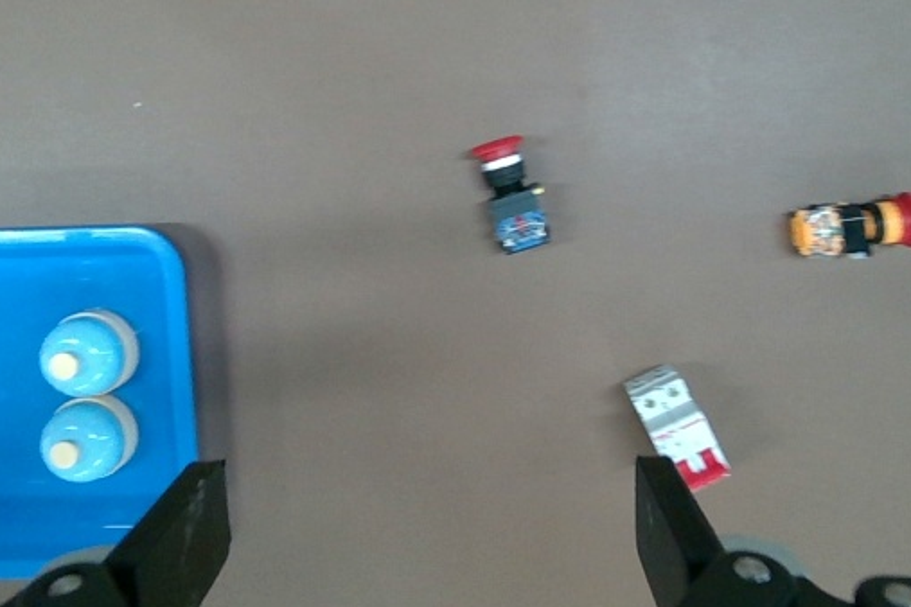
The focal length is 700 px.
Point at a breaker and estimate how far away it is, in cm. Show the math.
Position in the image: (678, 428)
Edge pixels: (649, 371), (706, 485)
Span in pixels = sqrt((706 - 649)**2 + (485 - 371)**2) = 127 px
True span ~ 8.4 cm
Distance = focal length * true span / span in pixels = 700 * 8.4 / 127 = 46.3 cm
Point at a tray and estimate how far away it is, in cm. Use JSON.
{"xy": [4, 255], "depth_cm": 52.6}
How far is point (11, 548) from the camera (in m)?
0.537
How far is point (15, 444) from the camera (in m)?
0.543
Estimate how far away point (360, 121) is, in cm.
50.6
